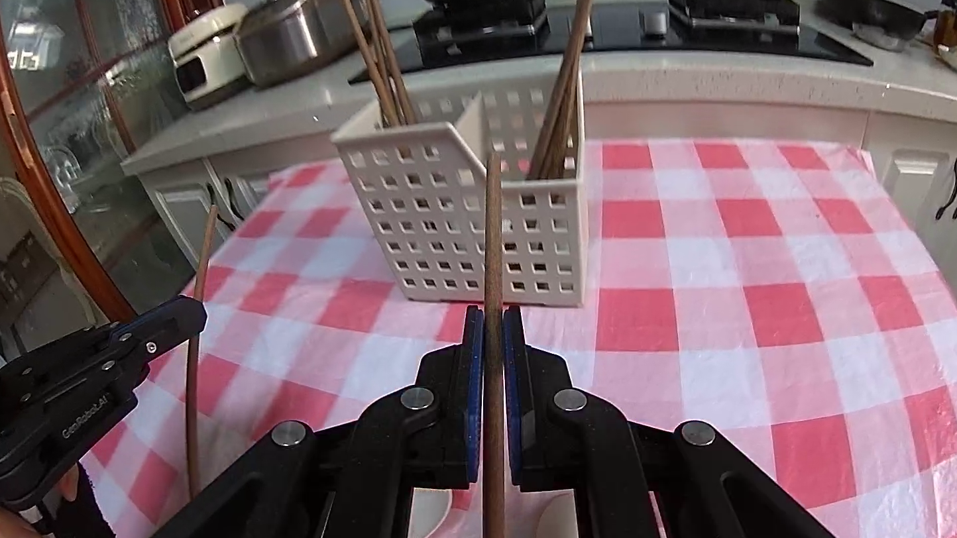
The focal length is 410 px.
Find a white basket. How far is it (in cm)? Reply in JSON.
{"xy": [417, 178], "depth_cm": 24.3}
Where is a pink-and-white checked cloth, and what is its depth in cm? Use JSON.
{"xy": [763, 295], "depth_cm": 25.1}
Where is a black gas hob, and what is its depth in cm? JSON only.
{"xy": [608, 31], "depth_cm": 54.5}
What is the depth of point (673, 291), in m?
0.278
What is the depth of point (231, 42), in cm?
80.7
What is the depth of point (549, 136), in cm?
25.4
